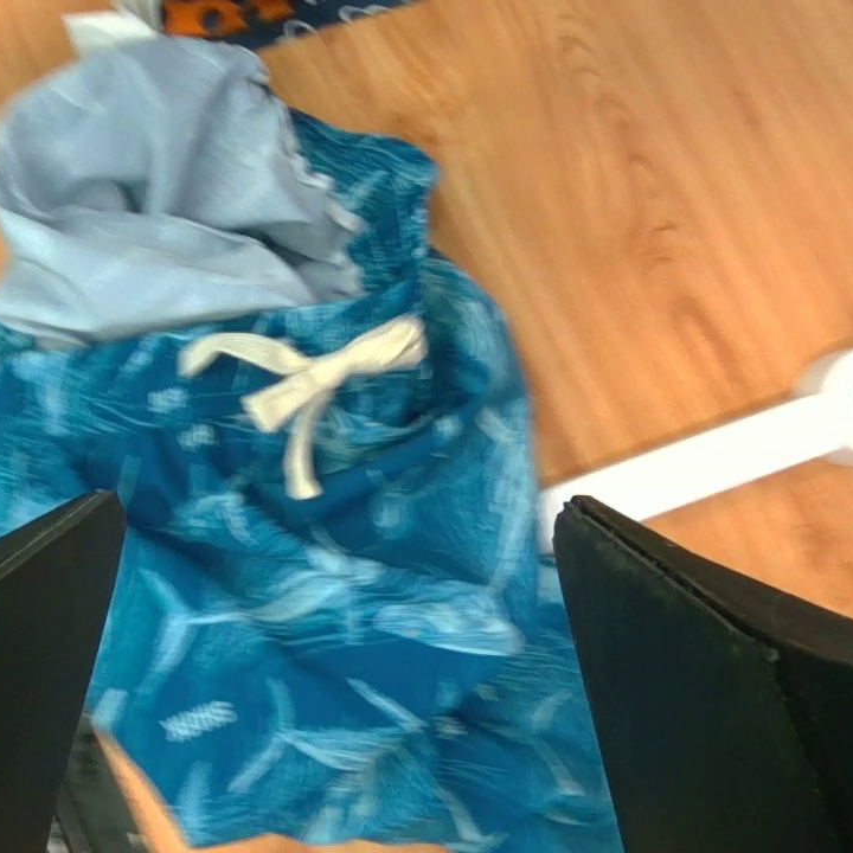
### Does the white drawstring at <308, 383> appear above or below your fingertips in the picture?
Above

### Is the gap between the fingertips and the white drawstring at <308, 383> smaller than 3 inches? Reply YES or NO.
NO

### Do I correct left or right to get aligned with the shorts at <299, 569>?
Left

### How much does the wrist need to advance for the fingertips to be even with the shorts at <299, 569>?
7.0 centimeters

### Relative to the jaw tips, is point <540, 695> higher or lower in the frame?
Lower

